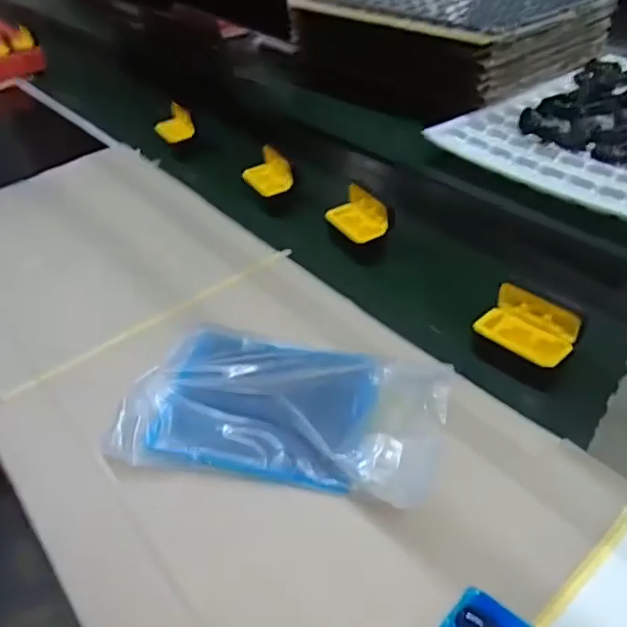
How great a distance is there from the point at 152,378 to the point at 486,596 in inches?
13.09

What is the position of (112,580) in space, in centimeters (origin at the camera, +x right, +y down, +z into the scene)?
(-14.7, 19.5, 39.8)

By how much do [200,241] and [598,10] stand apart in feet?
2.762

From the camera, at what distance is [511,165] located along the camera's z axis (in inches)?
31.97

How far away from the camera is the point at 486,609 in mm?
360

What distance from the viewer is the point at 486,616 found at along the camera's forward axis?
356mm

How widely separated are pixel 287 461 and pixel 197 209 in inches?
17.64

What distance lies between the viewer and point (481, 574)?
379 millimetres

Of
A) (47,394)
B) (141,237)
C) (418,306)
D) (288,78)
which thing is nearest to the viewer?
(47,394)

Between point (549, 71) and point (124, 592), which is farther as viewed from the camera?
point (549, 71)

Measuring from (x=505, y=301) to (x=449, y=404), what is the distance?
0.417 feet

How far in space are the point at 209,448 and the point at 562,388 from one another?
1.024ft

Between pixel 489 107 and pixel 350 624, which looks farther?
pixel 489 107

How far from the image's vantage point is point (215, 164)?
874 millimetres

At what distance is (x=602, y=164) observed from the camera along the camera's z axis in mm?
780

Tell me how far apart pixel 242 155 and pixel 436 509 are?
0.634 m

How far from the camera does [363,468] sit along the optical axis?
40.4cm

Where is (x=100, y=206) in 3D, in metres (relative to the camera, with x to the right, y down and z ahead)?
(-0.298, -0.148, 0.791)

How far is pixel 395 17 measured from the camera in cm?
100.3

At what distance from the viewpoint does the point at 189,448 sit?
467 millimetres

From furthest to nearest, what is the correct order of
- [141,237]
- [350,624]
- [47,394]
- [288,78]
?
[288,78] > [141,237] > [47,394] > [350,624]

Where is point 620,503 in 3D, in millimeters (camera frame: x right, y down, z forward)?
(224, 139, 404)
